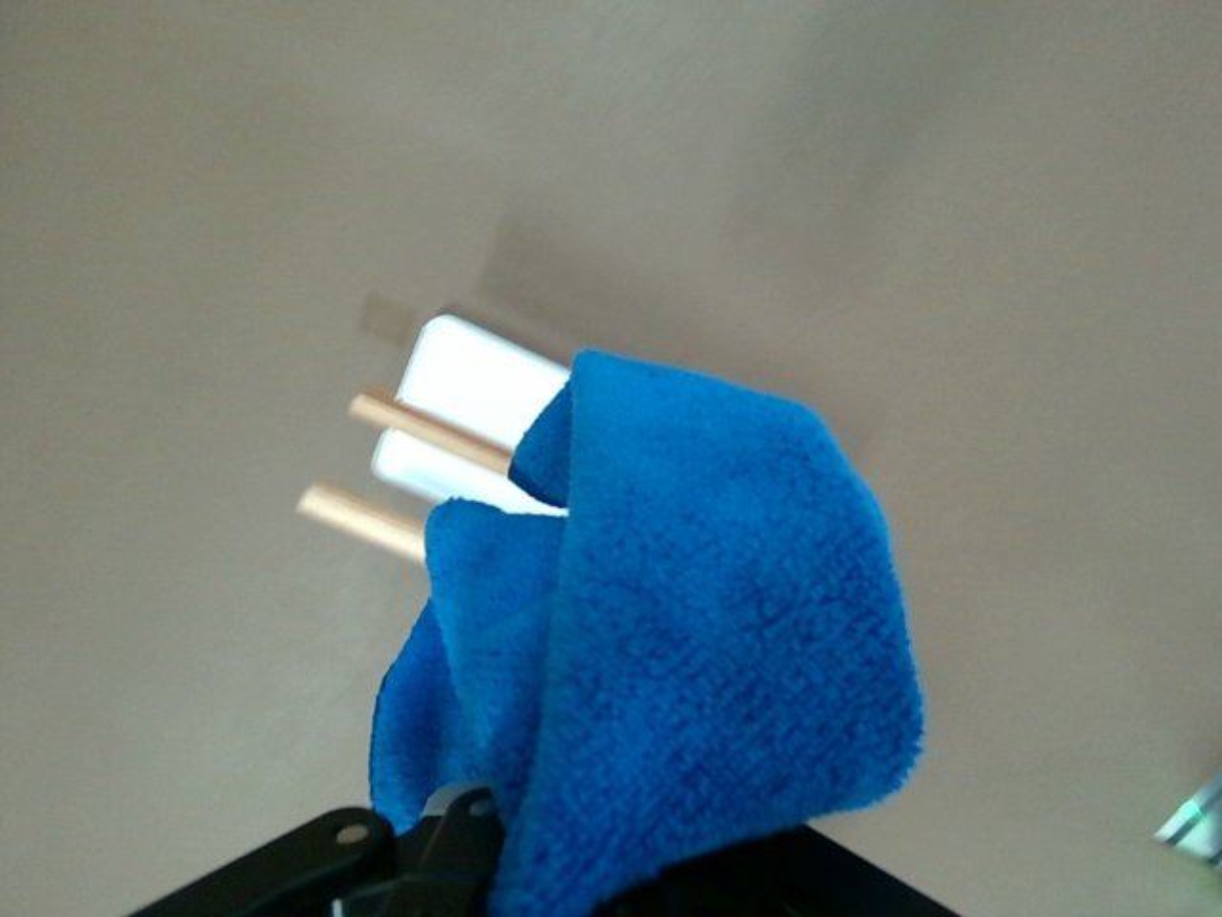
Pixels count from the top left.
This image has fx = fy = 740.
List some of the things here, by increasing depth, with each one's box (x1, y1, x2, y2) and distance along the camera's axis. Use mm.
1. wooden stick: [298, 483, 424, 562], 320 mm
2. wooden stick: [348, 386, 512, 476], 330 mm

